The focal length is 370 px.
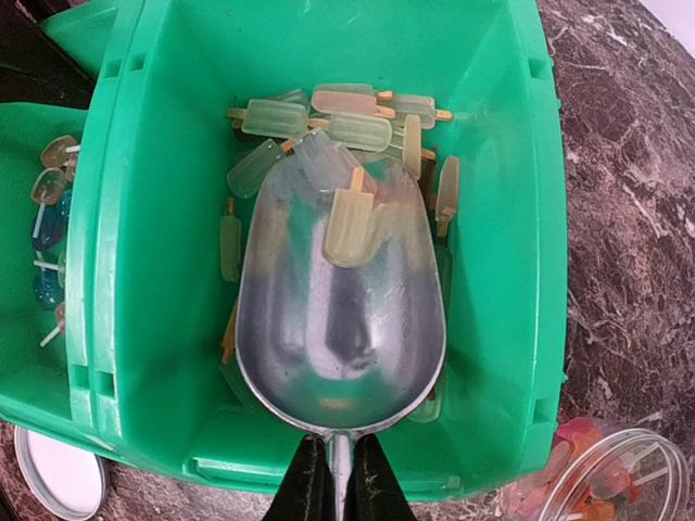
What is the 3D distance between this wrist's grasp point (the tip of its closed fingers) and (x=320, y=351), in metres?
0.03

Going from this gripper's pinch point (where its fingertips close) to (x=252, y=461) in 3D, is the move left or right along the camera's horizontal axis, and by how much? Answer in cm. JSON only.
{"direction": "left", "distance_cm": 3.0}

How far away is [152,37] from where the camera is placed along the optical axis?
86 millimetres

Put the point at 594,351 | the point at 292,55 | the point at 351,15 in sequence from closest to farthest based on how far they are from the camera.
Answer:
1. the point at 351,15
2. the point at 292,55
3. the point at 594,351

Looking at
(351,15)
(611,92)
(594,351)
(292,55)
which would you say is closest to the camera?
(351,15)

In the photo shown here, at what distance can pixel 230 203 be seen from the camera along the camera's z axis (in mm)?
159

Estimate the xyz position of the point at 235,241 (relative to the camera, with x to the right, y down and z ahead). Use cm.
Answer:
(-4.3, -0.8, 15.4)

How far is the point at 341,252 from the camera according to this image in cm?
11.5

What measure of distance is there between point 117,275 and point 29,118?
14.1 centimetres

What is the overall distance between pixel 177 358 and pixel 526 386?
0.11 metres

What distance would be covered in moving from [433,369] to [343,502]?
0.04 m

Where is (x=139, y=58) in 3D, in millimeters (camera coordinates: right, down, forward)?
(-57, -59, 86)

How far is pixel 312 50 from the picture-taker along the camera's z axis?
120mm

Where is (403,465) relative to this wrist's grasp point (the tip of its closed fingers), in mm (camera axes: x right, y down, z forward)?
(23, 20, 22)

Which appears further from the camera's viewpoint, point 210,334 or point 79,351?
point 210,334

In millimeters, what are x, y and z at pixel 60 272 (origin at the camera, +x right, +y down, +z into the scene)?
(-144, 6, 157)

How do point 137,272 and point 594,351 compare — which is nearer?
point 137,272

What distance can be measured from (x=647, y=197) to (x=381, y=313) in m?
0.21

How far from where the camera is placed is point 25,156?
0.485 ft

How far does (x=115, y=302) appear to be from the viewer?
83mm

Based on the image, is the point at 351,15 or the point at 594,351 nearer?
the point at 351,15

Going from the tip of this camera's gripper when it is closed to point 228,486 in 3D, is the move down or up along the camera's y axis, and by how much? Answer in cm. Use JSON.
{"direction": "down", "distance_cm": 3.0}

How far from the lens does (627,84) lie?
0.638 feet

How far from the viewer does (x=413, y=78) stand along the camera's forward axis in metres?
0.13

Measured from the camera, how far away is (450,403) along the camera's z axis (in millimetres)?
134

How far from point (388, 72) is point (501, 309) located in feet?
0.32

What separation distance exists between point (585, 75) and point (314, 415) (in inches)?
10.58
